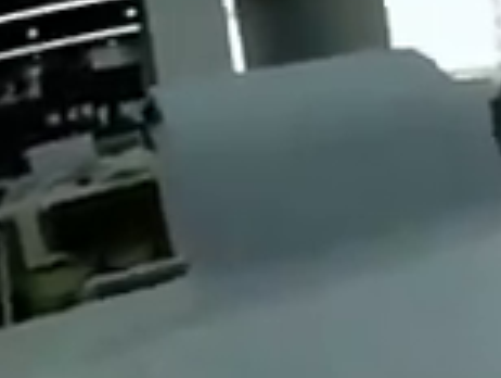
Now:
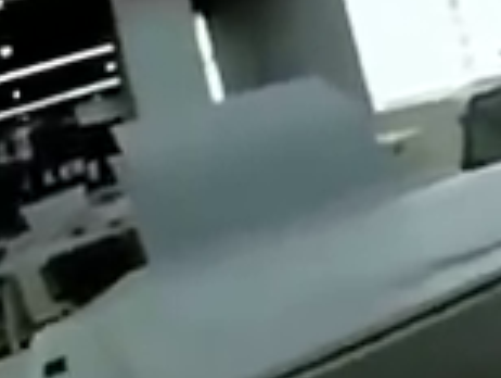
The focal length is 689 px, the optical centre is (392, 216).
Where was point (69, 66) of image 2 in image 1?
[88, 8]
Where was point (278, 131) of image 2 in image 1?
[370, 113]
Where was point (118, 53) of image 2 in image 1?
[139, 0]
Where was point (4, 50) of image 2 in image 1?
out of view
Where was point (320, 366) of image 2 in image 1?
out of view
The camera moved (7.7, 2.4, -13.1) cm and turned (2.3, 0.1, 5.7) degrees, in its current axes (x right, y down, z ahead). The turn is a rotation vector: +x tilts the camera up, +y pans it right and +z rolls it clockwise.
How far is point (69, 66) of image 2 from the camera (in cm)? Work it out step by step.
In image 1: (88, 8)
Lens distortion: too large to triangulate
Depth by eye ≈ 558.6 cm
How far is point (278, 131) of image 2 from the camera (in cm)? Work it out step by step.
In image 1: (370, 113)
Lens distortion: small
With the camera's turn undone = (370, 113) rotated by (-2.3, -0.1, -5.7) degrees = (360, 144)
Shift in x = 360 - 278 = 82 px
Pixels from centre = 360 - 392 = -32 px
Depth = (focal length × move right - pixels from centre × move ahead) / shift = (689 × 7.7 - (-32) × (-13.1)) / 82 = (5305.3 - 419.2) / 82 = 4886.1 / 82 = 59.6 cm
